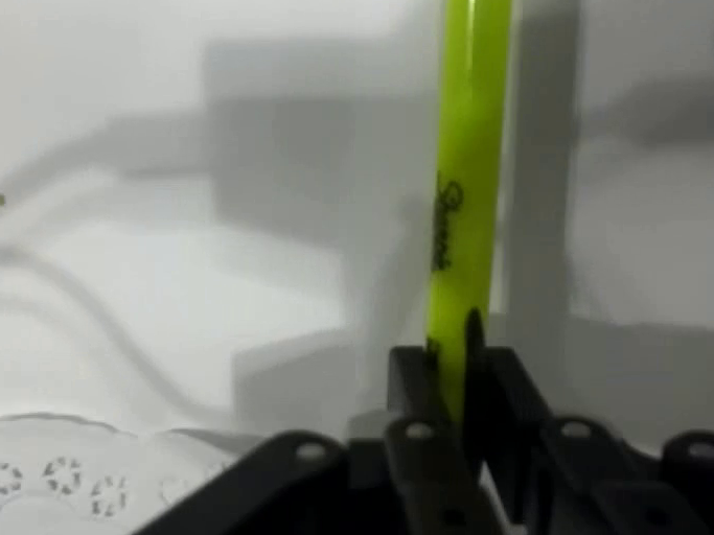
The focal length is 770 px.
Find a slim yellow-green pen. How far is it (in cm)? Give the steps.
Pixel: (475, 225)
Edge pixels: (436, 177), (497, 181)
Span in pixels = sqrt((497 - 436)**2 + (181 - 177)**2) = 61 px
Real span ~ 1.2 cm
Depth = focal length * real span / span in pixels = 770 * 1.2 / 61 = 15.1 cm
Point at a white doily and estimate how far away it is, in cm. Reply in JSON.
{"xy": [33, 491], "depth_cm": 21.5}
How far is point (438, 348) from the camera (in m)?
0.16
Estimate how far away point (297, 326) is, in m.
0.20
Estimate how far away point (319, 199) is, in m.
0.18
